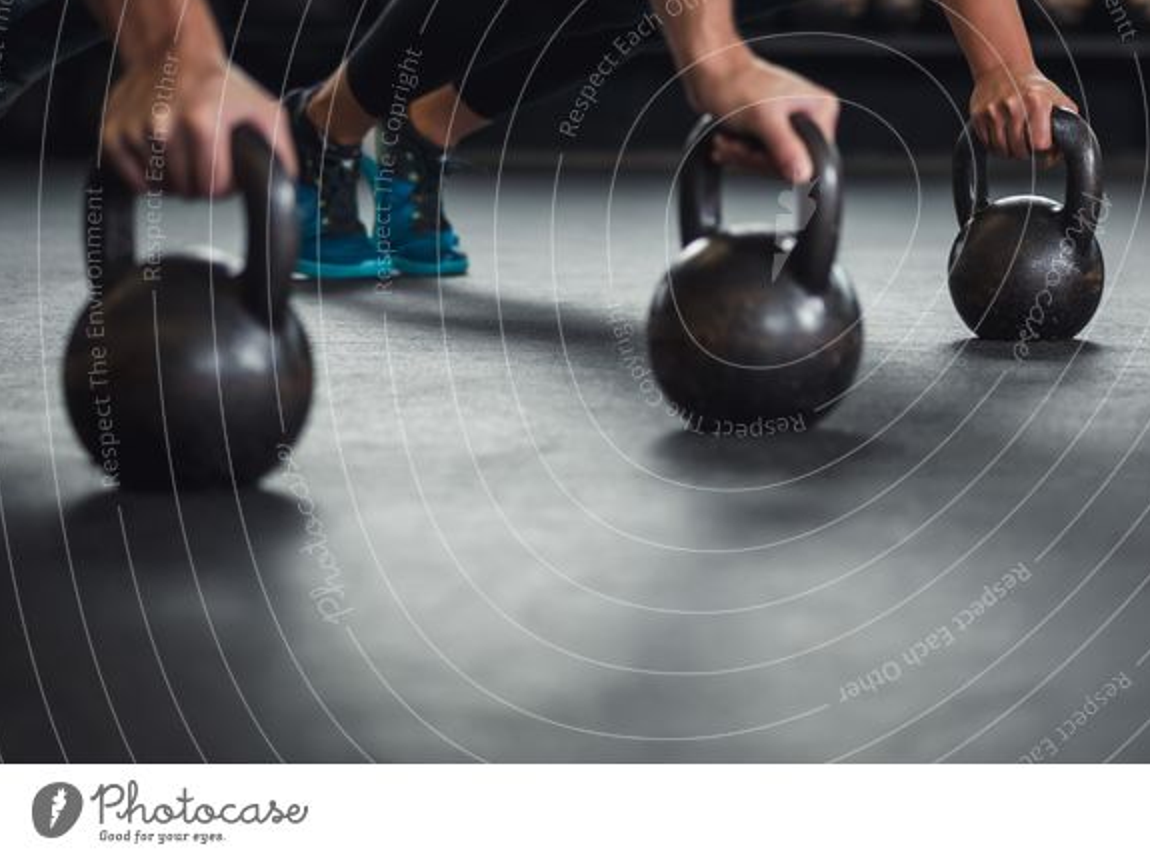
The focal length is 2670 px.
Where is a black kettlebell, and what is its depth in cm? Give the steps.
Pixel: (189, 345)
Edges: (165, 489), (241, 129)
Size in pixels = √((241 - 165)² + (489 - 129)²) = 368 px
Physical size ≈ 26.5 cm
Distance = focal length · physical size / size in pixels = 2670 · 26.5 / 368 = 192.3 cm
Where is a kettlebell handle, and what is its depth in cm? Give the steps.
Pixel: (261, 227)
Edges: (83, 227), (297, 227)
Size in pixels = 297 - 83 = 214 px
Physical size ≈ 15.2 cm
Distance = focal length · physical size / size in pixels = 2670 · 15.2 / 214 = 189.6 cm
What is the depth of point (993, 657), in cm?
167.0
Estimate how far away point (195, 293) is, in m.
1.918
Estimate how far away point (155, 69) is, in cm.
191.5
